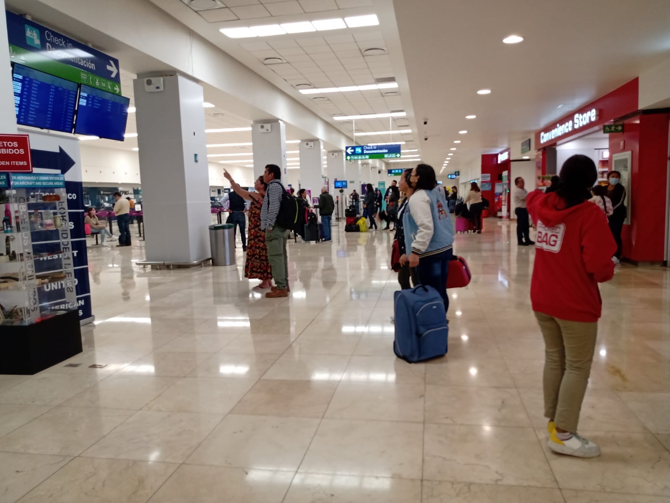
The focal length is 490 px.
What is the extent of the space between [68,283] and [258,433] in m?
2.88

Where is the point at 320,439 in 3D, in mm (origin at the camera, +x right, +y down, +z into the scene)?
(-76, 1015, 2648)

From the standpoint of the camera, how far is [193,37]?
29.0ft

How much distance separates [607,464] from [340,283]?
16.6ft

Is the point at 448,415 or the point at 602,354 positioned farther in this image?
the point at 602,354

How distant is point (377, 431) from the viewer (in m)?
2.71

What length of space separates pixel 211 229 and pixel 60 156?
182 inches

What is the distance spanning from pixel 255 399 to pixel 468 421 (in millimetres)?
1354

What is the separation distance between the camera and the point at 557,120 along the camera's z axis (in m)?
13.5

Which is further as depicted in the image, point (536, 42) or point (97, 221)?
point (97, 221)

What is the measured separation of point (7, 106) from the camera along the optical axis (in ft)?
13.4

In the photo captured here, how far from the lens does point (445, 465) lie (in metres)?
2.36

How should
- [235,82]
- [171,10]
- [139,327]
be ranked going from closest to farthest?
[139,327] < [171,10] < [235,82]

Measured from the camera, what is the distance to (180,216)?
884 centimetres

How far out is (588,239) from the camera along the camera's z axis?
2213 millimetres

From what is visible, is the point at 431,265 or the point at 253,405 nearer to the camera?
the point at 253,405

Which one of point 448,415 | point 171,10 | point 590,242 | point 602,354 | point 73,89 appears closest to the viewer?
point 590,242

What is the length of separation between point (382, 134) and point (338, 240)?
10188mm

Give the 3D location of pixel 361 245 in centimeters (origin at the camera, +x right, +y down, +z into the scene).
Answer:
(68, -15, 1255)

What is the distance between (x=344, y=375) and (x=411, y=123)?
56.3 feet

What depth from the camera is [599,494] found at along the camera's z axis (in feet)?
6.85

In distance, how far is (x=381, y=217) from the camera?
60.3 ft

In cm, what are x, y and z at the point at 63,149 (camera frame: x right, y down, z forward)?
(-269, -101, 485)
